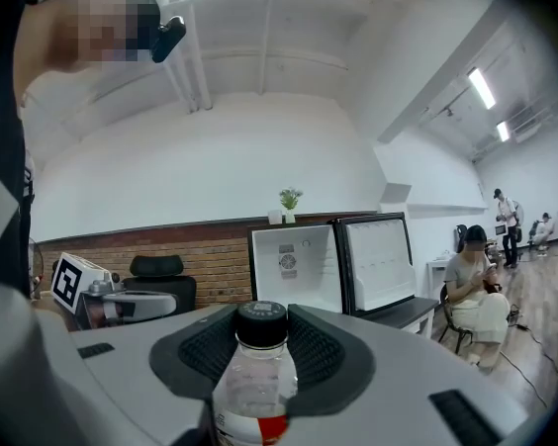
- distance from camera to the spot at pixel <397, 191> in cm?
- 131.4 centimeters.
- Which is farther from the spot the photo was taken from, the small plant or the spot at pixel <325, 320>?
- The small plant.
